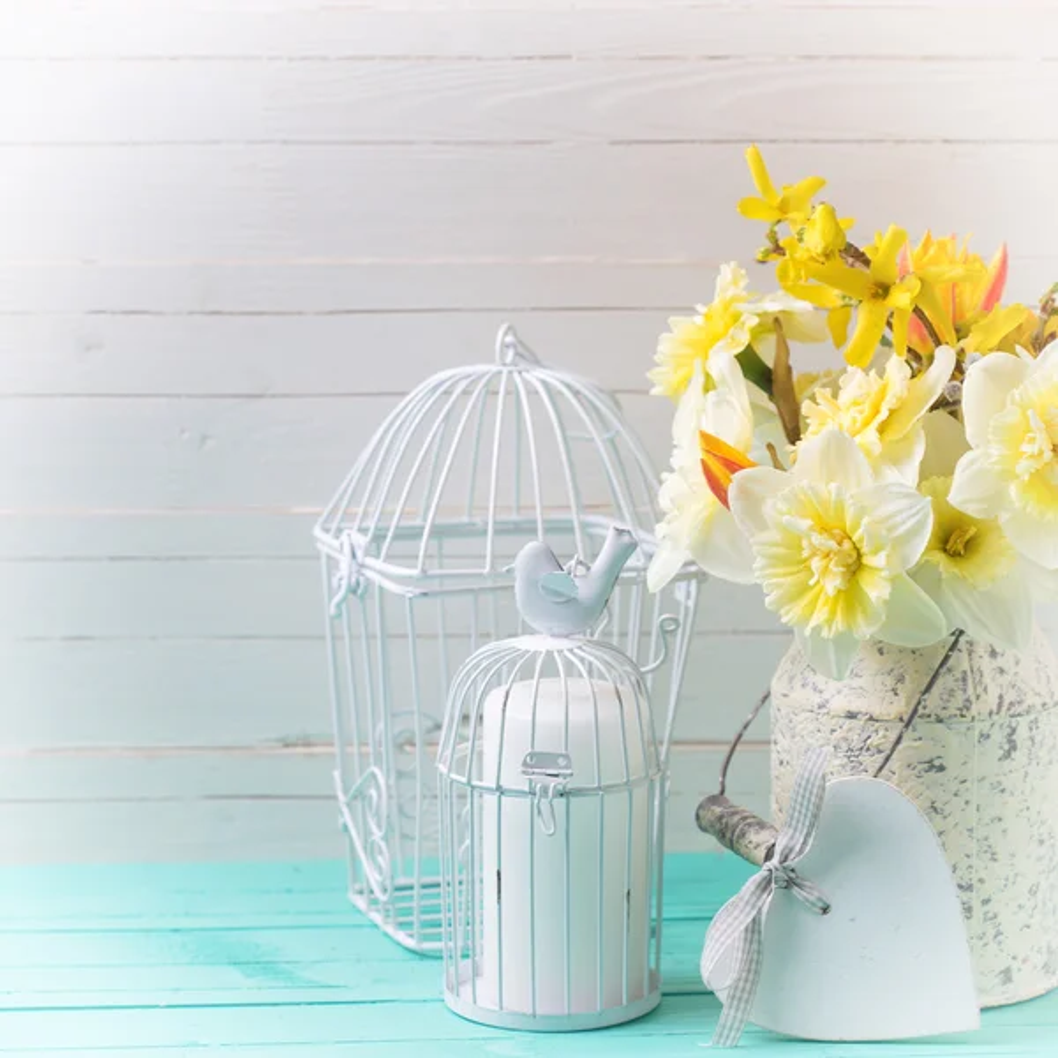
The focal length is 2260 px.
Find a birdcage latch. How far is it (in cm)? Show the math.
Pixel: (547, 783)
Edge pixels: (547, 753), (547, 834)
Size in the image = 834 - 753 = 81 px
Real size: about 3.3 cm
Distance = focal length * real size / size in the image = 2260 * 3.3 / 81 = 92.1 cm
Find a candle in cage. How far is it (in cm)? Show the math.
Pixel: (568, 866)
Edge pixels: (565, 683), (565, 1011)
Size in the image = 1011 - 683 = 328 px
Real size: about 13.7 cm
Distance = focal length * real size / size in the image = 2260 * 13.7 / 328 = 94.4 cm
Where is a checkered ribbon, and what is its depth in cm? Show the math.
Pixel: (759, 894)
Edge pixels: (713, 1043), (826, 753)
Size in the image = sqrt((826 - 713)^2 + (1043 - 753)^2) = 311 px
Real size: about 12.6 cm
Distance = focal length * real size / size in the image = 2260 * 12.6 / 311 = 91.6 cm
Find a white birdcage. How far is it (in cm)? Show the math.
Pixel: (459, 586)
Edge pixels: (353, 898), (549, 369)
Size in the image = sqrt((549 - 353)^2 + (898 - 369)^2) = 564 px
Real size: about 28.4 cm
Distance = focal length * real size / size in the image = 2260 * 28.4 / 564 = 113.8 cm
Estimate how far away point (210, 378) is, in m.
1.16
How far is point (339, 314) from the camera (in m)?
1.16
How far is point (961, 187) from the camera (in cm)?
116.2
